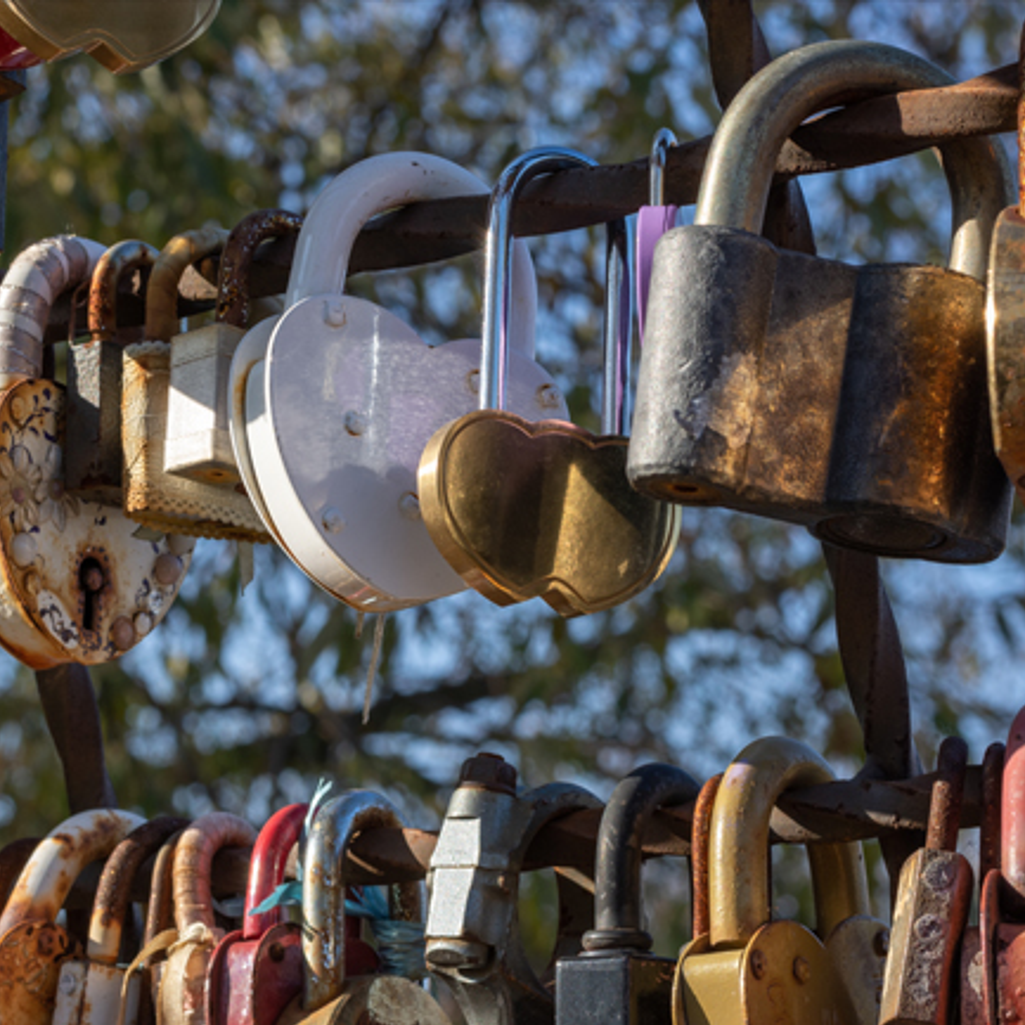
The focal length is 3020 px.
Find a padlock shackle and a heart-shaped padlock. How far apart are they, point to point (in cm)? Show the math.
Padlock shackle: at (824, 91), depth ≈ 68.8 cm
Heart-shaped padlock: at (363, 398), depth ≈ 76.4 cm
Difference in the image plane ≈ 12.5 cm
Depth difference = 76.4 - 68.8 = 7.6 cm
Total distance = √(difference in the image plane² + depth difference²) = √(12.5² + 7.6²) = 14.6 cm
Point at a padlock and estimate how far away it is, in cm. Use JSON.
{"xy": [822, 344], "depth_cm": 65.9}
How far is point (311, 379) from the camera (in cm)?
75.4
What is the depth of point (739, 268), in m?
0.655
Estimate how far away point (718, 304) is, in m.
0.651
